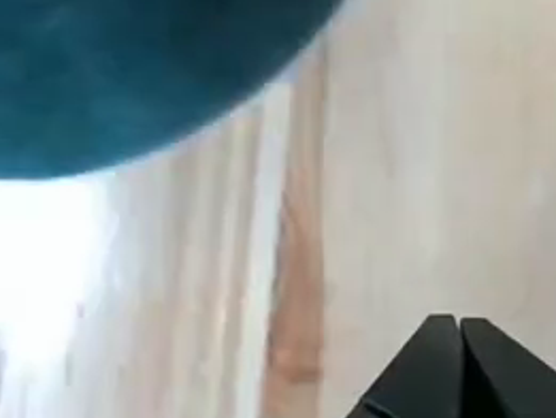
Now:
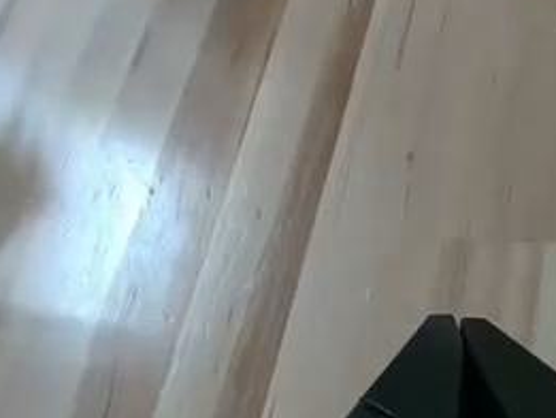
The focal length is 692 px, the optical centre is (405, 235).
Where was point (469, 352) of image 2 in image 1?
on the gripper
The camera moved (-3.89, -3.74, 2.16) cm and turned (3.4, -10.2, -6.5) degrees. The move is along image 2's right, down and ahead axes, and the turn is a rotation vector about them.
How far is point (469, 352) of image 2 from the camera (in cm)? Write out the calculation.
Match in image 1: it moves with the camera, so can't triangulate
Estimated depth ≈ 9.1 cm
